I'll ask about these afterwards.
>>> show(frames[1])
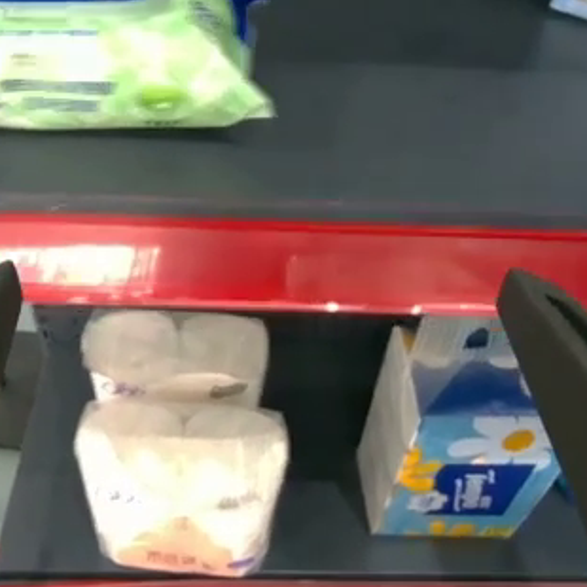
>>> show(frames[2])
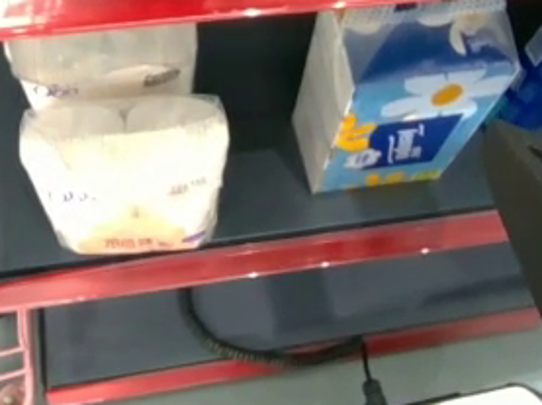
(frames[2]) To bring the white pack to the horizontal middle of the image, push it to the right.
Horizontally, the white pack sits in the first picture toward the left.
